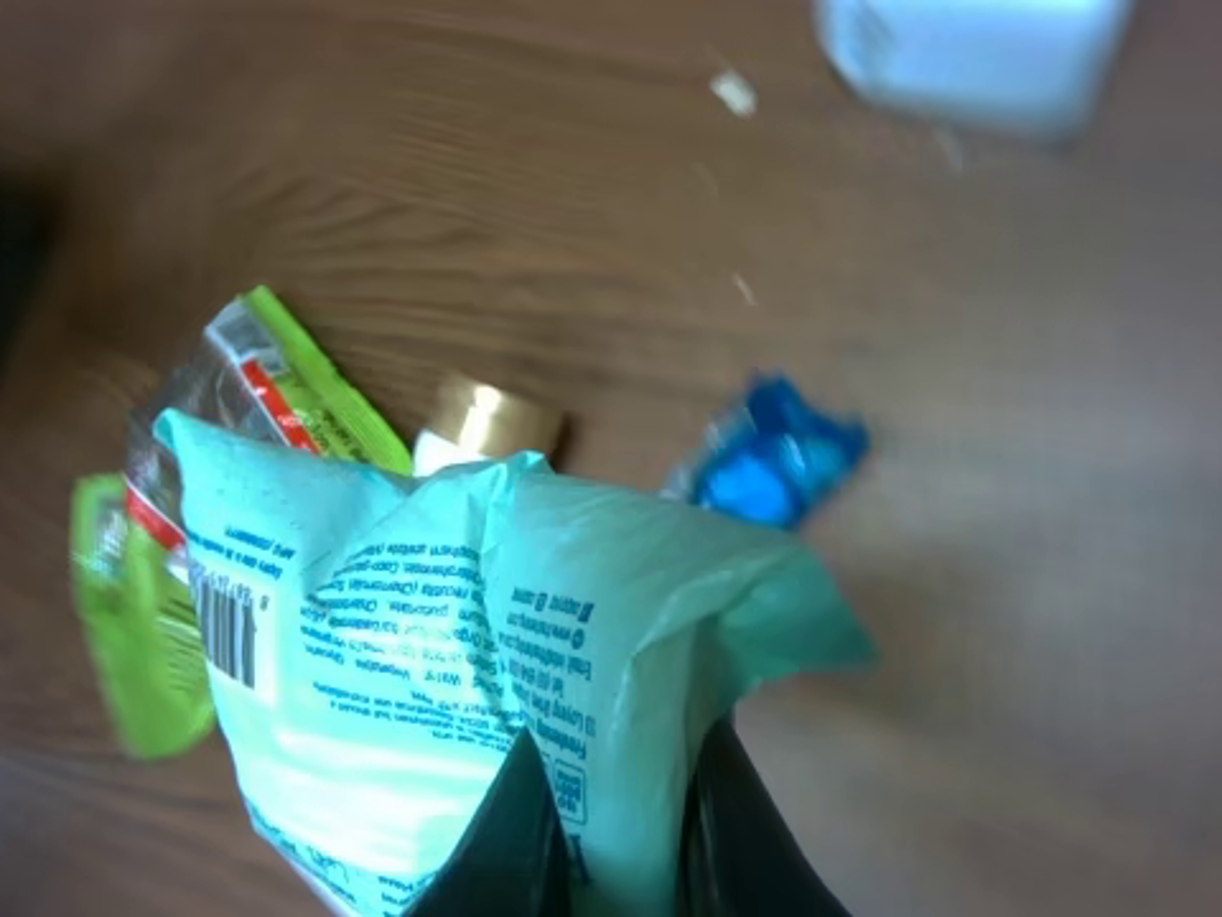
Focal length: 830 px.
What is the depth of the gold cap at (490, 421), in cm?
31.3
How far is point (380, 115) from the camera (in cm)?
40.7
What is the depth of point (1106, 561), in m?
0.26
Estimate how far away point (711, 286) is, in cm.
32.9
